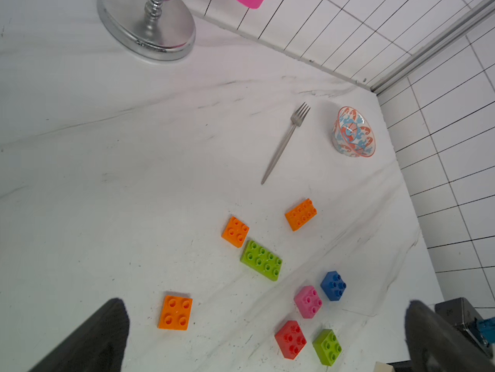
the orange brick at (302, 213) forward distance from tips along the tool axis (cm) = 31.8
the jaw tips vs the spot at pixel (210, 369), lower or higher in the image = higher
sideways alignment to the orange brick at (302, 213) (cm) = right 6.3
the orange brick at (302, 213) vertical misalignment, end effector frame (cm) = down 19.5
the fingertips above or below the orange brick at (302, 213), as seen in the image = below
